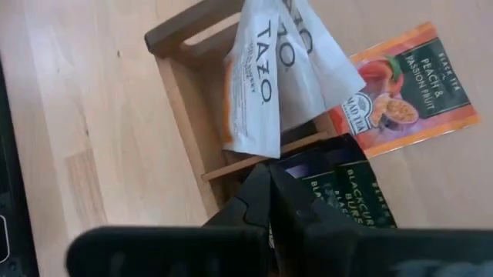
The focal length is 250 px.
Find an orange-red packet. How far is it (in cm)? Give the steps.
Position in the image: (411, 106)
Edges: (373, 47), (415, 141)
Size in the image = √((415 - 373)² + (141 - 47)²) = 103 px
Real size ≈ 6.4 cm
Depth = focal length · real size / size in the image = 250 · 6.4 / 103 = 15.5 cm
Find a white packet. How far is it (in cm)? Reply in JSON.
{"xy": [252, 133], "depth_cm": 12.0}
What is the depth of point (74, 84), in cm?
22.9
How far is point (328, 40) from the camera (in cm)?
9.4
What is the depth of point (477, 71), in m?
0.143
